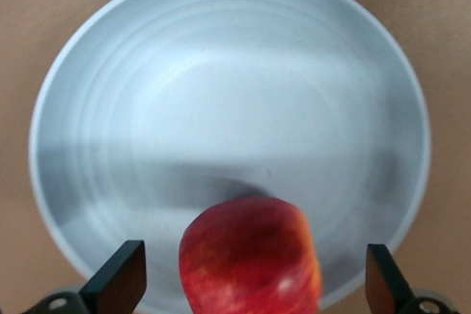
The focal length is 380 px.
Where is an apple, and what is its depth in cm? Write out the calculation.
Pixel: (248, 262)
Edge pixels: (185, 291), (316, 258)
Apparent size = √((316 − 185)² + (291 − 258)²) = 135 px
Physical size ≈ 6.0 cm
Depth = focal length × physical size / apparent size = 380 × 6.0 / 135 = 16.9 cm
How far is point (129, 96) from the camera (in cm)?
19.0
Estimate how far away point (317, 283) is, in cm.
16.9
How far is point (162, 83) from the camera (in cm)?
19.2
